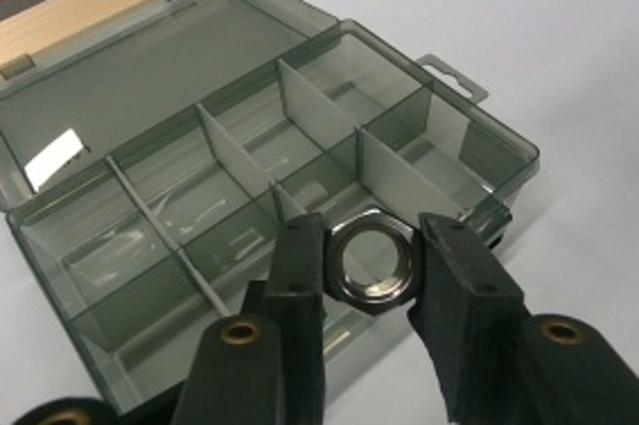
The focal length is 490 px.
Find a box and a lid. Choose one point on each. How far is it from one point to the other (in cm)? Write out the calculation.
Box: pixel (269, 105), depth ~ 27.8 cm
Lid: pixel (77, 96), depth ~ 28.9 cm
Difference in the image plane ~ 11.6 cm
Depth difference = 28.9 - 27.8 = 1.1 cm
Straight-line distance = sqrt(difference in the image plane**2 + depth difference**2) = sqrt(11.6**2 + 1.1**2) = 11.7 cm
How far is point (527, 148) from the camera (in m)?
0.21
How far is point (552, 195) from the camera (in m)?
0.25
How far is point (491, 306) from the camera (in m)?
0.06
